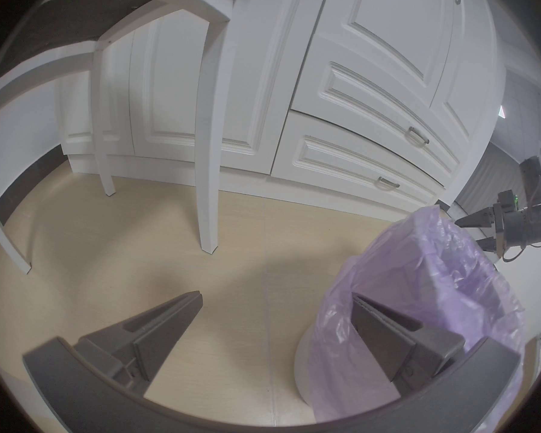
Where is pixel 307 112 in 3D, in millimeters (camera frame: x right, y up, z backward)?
(86, 242, -316)

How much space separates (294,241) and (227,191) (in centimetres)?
25.4

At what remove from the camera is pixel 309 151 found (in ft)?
1.272

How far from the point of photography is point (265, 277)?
0.964 ft

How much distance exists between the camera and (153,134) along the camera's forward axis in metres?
0.319

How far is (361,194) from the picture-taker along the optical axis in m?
0.490

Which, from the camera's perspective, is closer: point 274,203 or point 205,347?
point 205,347

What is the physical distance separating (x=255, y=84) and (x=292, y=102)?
3.56 inches

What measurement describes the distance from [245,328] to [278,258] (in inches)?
6.31

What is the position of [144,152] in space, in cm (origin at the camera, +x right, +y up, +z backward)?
(-35.5, 18.1, -34.8)

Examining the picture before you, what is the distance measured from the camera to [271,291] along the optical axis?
10.73 inches

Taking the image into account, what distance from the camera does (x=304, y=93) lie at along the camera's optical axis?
0.287 metres

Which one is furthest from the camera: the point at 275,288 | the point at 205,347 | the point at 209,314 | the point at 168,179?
the point at 168,179

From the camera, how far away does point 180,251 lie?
0.930 feet

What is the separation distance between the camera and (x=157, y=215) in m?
0.332

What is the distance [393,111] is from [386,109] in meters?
0.026

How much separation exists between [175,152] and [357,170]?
0.524m

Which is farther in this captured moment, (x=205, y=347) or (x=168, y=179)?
(x=168, y=179)

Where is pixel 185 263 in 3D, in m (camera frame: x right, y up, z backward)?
(-0.163, -0.089, -0.269)

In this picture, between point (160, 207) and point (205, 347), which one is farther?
point (160, 207)

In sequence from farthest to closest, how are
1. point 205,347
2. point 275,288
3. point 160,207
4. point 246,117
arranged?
point 160,207 > point 246,117 > point 275,288 > point 205,347

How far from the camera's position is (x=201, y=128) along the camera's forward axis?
154 millimetres

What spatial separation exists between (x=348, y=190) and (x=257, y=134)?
0.333 m
